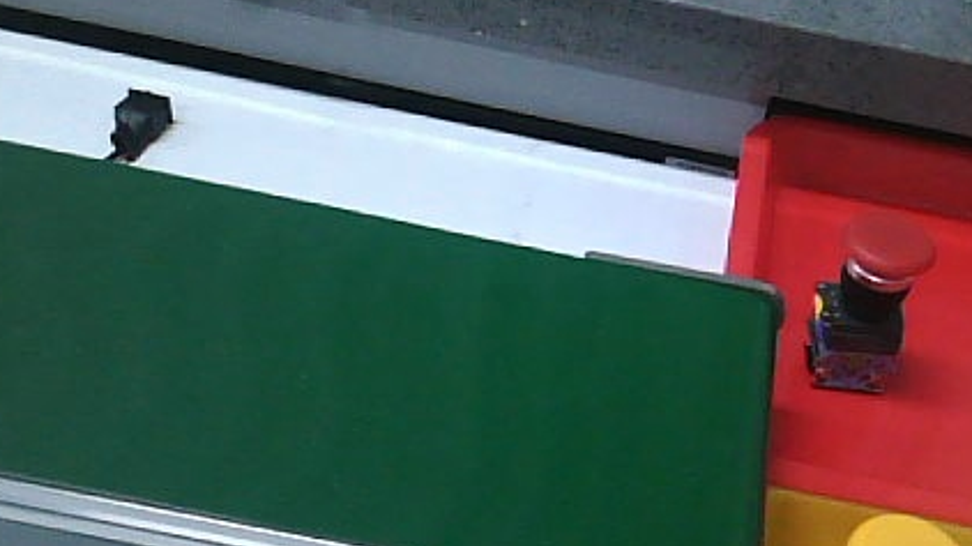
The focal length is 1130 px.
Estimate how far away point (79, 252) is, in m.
0.400
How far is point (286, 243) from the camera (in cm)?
41.7
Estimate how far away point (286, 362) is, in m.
0.377
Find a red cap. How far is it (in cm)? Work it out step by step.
Pixel: (887, 249)
Edges: (846, 249), (933, 249)
Span in the image = 933 − 846 = 87 px
True span ≈ 3.6 cm
Depth = focal length × true span ÷ span in the image = 1130 × 3.6 ÷ 87 = 46.8 cm
